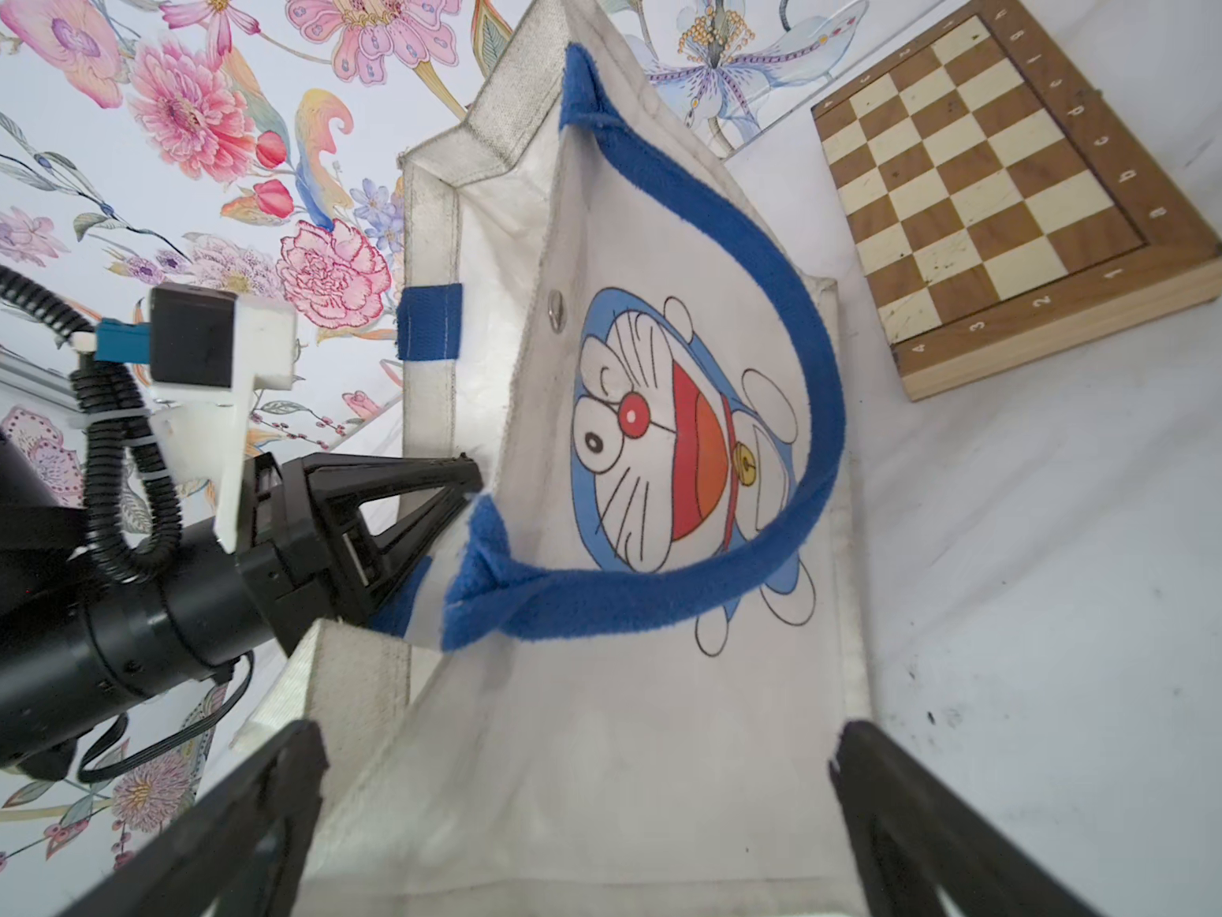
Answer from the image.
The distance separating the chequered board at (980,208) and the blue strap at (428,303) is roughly thirty centimetres.
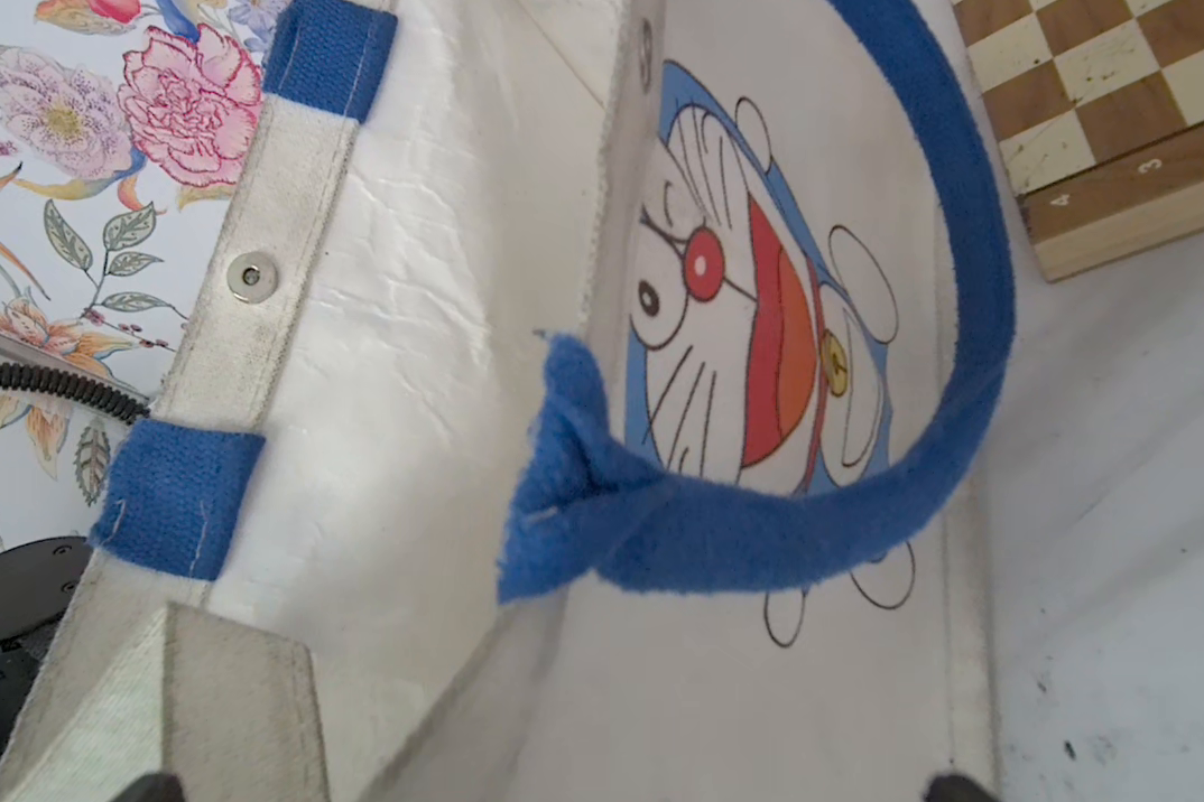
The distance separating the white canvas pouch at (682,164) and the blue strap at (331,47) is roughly fifteen centimetres.
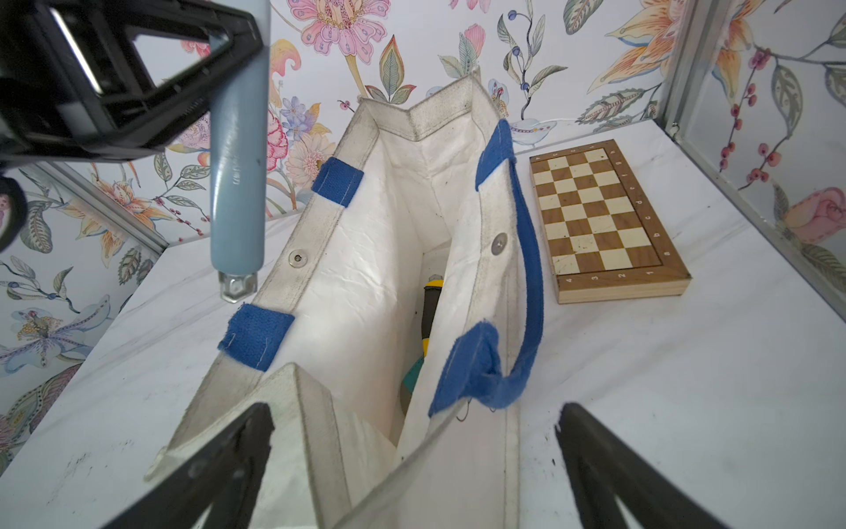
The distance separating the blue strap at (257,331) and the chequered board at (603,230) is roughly thirty-eight centimetres.
